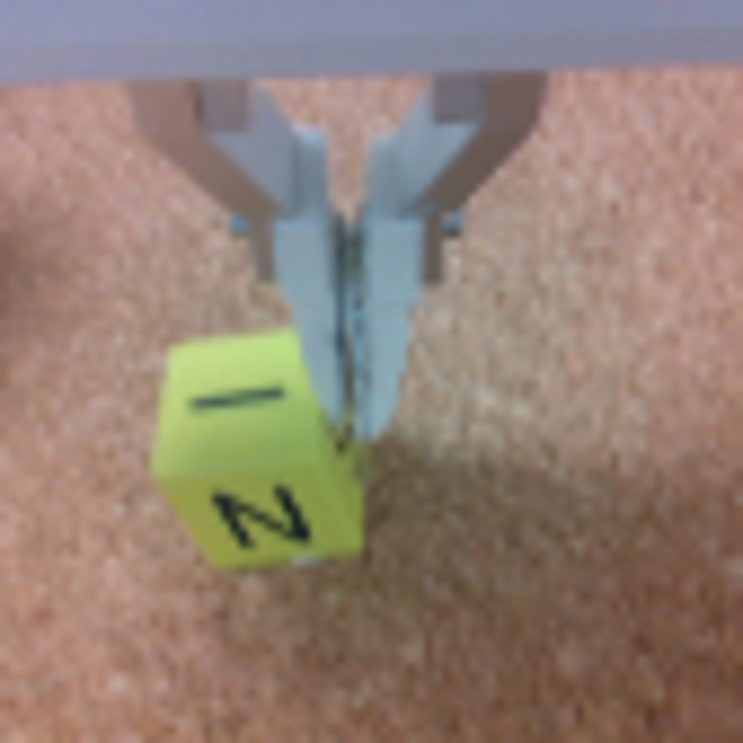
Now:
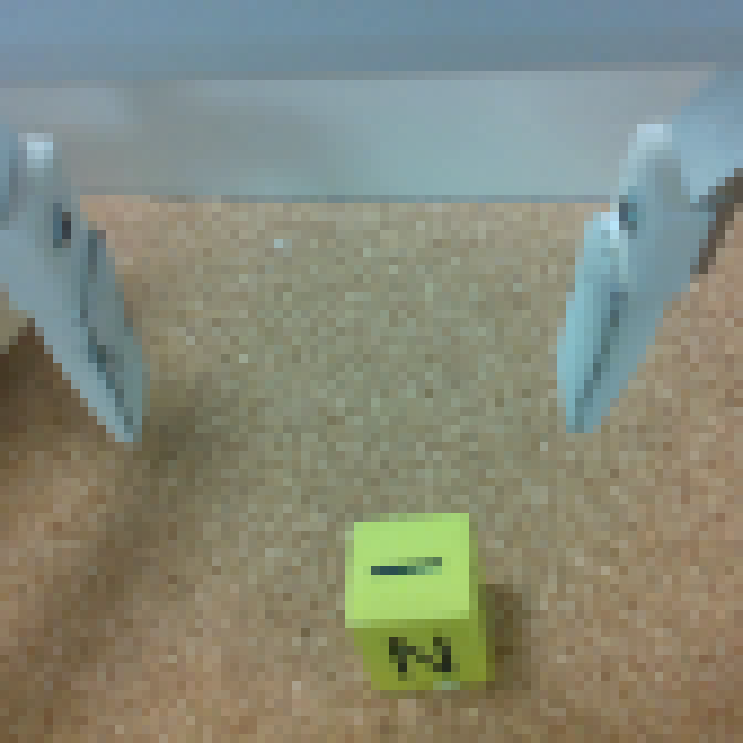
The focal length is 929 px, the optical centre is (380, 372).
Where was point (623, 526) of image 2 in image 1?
[548, 353]
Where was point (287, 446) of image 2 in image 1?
[133, 271]
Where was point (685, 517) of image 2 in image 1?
[627, 339]
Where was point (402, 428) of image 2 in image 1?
hidden
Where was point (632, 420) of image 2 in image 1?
[565, 224]
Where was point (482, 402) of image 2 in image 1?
hidden
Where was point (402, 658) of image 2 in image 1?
[234, 521]
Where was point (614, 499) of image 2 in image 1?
[538, 321]
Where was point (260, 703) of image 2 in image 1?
[63, 587]
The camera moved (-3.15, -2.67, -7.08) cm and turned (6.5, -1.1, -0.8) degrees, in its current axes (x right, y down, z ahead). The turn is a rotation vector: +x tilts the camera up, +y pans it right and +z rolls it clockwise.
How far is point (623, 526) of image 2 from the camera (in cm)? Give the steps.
Match in image 1: (548, 353)
Lens distortion: small
Without the rotation = (548, 353) rotated by (-6.5, 1.1, 0.8) degrees = (567, 461)
Shift in y = 461 - 526 = -65 px
Pixels from centre = 461 - 372 = 89 px
Depth = (focal length · move down - pixels from centre · move ahead) / shift = (929 · (-2.67) - 89 · (-7.08)) / (-65) = (-2480.43 - (-630.12)) / (-65) = -1850.31 / (-65) = 28.5 cm
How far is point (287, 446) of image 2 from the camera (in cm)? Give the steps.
Match in image 1: (133, 271)
Lens distortion: small
Without the rotation = (133, 271) rotated by (-6.5, 1.1, 0.8) degrees = (154, 374)
Shift in x = 154 - 287 = -133 px
Pixels from centre = 154 - 380 = -226 px
Depth = (focal length · move right - pixels from centre · move ahead) / shift = (929 · (-3.15) - (-226) · (-7.08)) / (-133) = (-2926.35 - 1600.08) / (-133) = -4526.43 / (-133) = 34.0 cm
